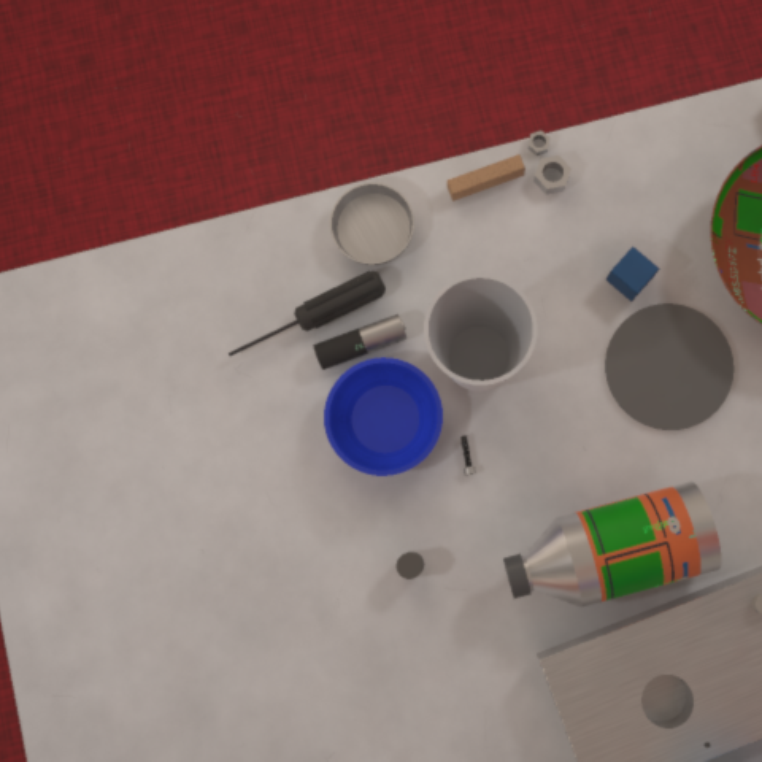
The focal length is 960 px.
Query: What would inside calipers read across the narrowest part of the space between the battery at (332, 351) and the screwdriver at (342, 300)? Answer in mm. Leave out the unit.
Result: 11
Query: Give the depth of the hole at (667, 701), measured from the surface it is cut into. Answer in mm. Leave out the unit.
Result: 25
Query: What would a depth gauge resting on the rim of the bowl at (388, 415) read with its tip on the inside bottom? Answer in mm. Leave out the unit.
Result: 19
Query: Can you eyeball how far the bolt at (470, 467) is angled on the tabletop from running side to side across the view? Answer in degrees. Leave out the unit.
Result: 81
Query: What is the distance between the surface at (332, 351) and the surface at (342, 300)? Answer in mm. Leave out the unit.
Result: 40
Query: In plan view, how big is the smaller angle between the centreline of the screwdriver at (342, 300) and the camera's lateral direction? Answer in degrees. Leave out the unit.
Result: 26
